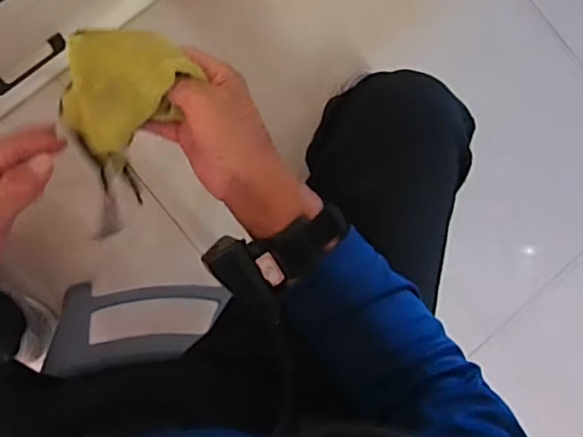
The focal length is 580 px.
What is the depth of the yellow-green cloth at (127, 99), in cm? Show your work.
Endpoints: (71, 135), (173, 42)
True size ≈ 10.5 cm
Size in the image = sqrt((173 - 71)^2 + (135 - 42)^2) = 138 px
Distance from the camera = focal length * true size / size in the image = 580 * 10.5 / 138 = 44.1 cm
